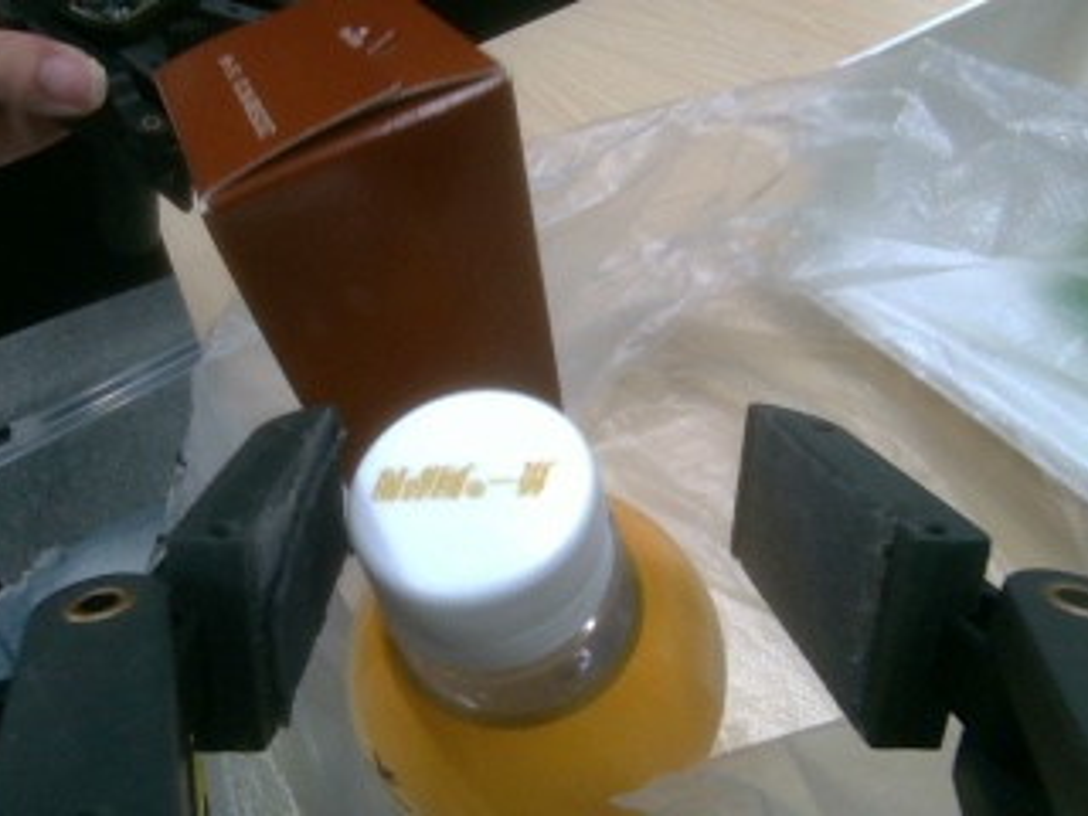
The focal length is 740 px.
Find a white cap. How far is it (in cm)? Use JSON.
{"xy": [484, 542], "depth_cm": 8.1}
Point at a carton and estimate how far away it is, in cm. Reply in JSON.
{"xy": [341, 110], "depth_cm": 10.3}
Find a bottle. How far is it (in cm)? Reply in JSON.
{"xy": [538, 664], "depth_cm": 8.3}
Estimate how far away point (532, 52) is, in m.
0.522
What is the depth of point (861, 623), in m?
0.076
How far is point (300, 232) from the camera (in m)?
0.106
